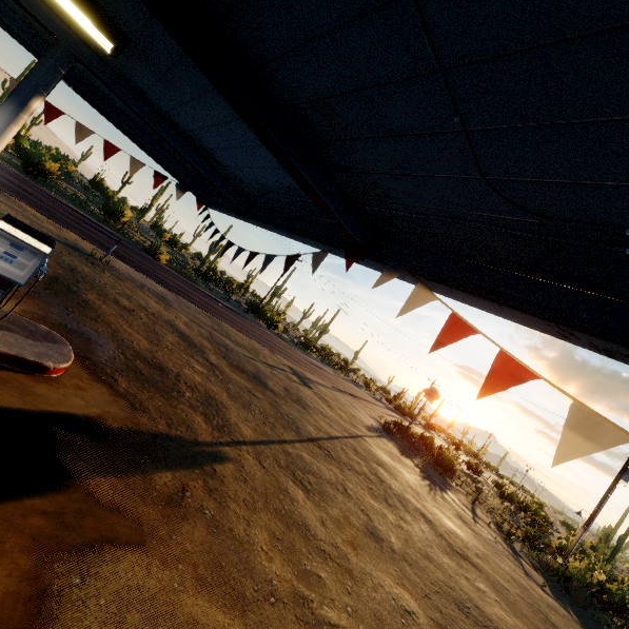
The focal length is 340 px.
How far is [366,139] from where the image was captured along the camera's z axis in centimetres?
236

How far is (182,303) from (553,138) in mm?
16541

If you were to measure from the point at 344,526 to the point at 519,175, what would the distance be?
775 centimetres

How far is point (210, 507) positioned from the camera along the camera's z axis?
5071 mm

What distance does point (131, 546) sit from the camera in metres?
3.68

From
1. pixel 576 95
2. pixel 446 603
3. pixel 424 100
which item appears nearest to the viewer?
pixel 576 95

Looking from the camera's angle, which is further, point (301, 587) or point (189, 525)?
point (301, 587)

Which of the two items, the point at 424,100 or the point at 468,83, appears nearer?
the point at 468,83

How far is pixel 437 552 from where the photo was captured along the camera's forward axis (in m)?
9.50

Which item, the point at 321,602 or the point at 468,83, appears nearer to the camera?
the point at 468,83

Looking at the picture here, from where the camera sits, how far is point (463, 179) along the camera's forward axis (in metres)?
2.07

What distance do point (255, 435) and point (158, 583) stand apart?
5086 millimetres

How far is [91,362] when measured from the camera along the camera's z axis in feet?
21.7

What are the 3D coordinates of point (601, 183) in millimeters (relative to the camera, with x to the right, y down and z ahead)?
(1288, -587, 1509)

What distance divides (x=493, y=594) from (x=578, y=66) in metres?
12.7

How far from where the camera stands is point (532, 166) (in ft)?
5.47

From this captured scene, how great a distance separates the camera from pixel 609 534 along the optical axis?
40095mm

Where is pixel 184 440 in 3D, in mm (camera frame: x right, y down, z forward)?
(-2390, 2334, 6221)

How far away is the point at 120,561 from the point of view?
11.3 ft

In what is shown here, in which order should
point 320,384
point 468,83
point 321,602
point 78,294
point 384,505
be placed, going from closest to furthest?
point 468,83 → point 321,602 → point 78,294 → point 384,505 → point 320,384

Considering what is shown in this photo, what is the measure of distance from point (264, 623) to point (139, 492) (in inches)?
86.1

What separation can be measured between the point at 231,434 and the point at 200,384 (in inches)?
80.6

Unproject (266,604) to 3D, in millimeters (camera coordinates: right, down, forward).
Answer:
(-602, 3597, 4170)
